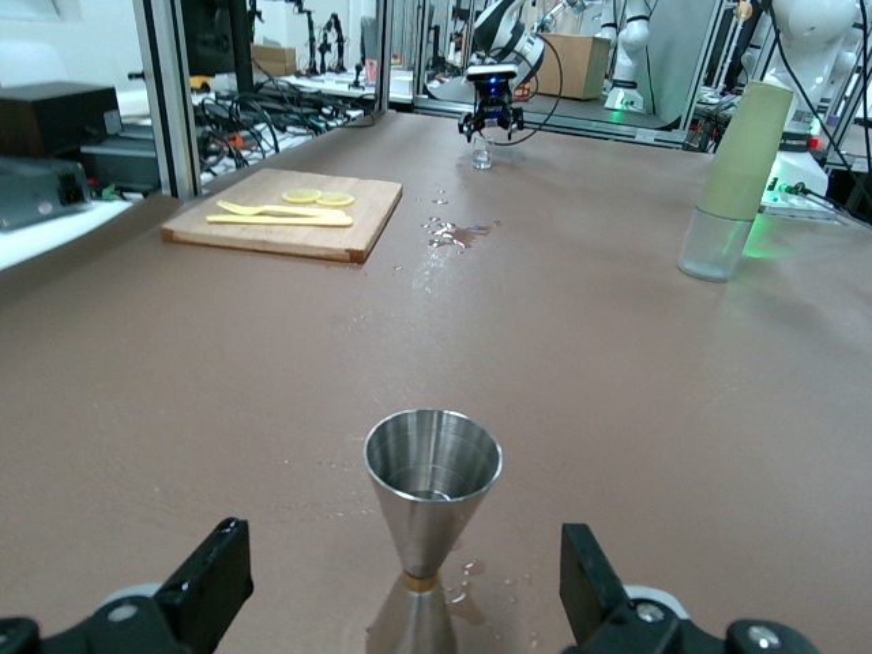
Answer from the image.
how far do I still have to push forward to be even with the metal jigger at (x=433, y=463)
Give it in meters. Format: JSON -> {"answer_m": 0.035}
